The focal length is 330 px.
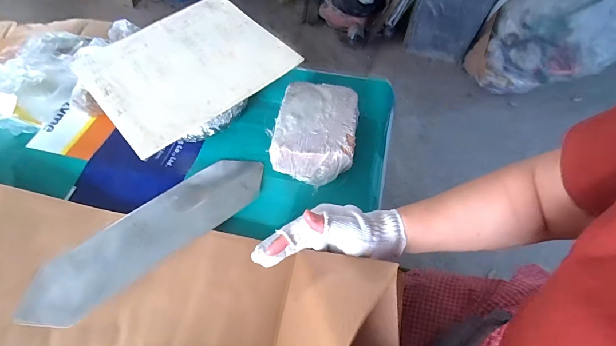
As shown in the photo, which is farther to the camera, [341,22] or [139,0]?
[139,0]

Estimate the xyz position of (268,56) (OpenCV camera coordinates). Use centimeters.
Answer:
(-6.2, -18.3, 52.6)

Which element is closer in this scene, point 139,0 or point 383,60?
point 383,60

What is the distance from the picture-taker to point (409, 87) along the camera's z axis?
1.460 m

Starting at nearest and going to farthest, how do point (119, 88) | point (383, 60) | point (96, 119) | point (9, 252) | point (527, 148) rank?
point (9, 252), point (119, 88), point (96, 119), point (527, 148), point (383, 60)

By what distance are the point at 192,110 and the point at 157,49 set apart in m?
0.146

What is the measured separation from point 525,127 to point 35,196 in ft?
5.200

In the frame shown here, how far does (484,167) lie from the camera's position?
1.296 meters

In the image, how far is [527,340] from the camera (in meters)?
0.240

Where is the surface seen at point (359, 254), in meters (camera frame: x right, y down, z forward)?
(0.059, 0.094, 0.373)

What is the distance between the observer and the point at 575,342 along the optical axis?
19.9cm

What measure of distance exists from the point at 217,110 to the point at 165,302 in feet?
0.853

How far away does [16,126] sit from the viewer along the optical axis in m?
0.528

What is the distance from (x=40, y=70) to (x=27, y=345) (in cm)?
40.2

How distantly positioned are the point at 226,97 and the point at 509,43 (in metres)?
1.239

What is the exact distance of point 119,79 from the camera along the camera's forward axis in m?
0.496

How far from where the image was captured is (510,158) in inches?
51.83

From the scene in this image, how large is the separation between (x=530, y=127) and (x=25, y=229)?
1.619m

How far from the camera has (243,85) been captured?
0.492 m

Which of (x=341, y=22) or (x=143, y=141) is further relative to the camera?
(x=341, y=22)

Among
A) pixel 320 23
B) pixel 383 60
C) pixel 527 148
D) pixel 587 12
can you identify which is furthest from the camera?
pixel 320 23

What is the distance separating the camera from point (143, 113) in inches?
18.11

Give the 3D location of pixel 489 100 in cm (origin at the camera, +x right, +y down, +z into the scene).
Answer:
(77.2, -30.7, 142.3)
